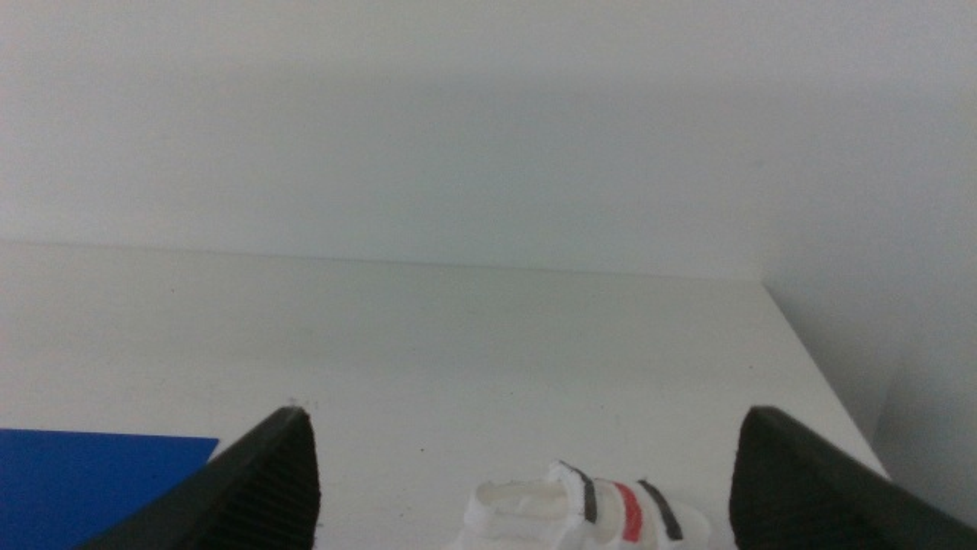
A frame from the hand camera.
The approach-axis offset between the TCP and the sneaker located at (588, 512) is 5.4 inches.
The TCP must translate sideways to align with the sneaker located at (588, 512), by 1.4 inches to the right.
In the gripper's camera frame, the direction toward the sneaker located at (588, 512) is down.
